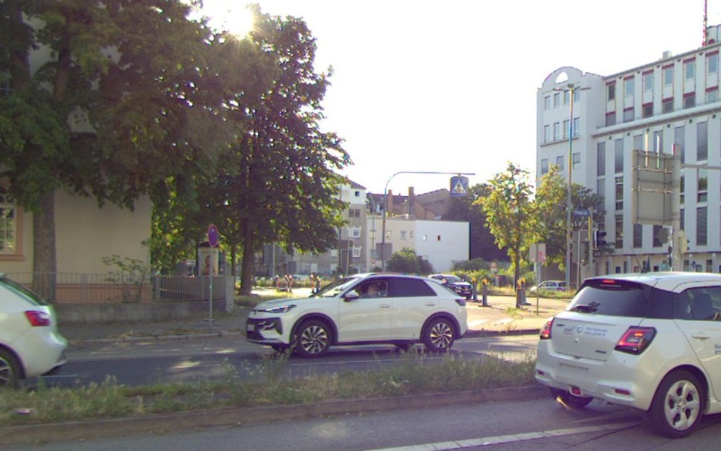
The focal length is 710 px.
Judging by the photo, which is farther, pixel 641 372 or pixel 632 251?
pixel 632 251

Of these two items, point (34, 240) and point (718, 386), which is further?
point (34, 240)

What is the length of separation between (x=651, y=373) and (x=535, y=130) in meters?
73.8

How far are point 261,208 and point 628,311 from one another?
41.3 m

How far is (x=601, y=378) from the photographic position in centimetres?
630

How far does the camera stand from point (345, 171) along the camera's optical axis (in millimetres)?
44768

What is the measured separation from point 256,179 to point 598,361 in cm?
3500

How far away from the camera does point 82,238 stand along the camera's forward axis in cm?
2466

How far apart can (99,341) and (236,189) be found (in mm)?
31385

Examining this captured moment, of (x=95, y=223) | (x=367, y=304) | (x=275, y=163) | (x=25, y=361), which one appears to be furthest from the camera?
(x=275, y=163)

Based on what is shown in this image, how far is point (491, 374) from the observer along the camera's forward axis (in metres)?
8.26

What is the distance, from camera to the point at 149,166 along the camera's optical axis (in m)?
20.5

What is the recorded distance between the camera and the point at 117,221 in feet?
82.1

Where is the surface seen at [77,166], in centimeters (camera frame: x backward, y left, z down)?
(-2179, 789, -156)

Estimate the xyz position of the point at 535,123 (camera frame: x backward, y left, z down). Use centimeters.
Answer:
(-7721, -1927, -1076)

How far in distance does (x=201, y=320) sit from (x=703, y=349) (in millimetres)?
18265

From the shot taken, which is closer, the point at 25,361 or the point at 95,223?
the point at 25,361

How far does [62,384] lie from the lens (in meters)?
8.49

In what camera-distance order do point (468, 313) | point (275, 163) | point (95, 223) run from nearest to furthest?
point (468, 313), point (95, 223), point (275, 163)

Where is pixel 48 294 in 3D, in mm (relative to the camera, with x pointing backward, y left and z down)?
(-8640, 3472, 768)

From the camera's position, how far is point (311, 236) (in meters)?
41.2

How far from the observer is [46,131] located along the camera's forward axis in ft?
62.8

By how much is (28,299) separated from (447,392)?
477 centimetres
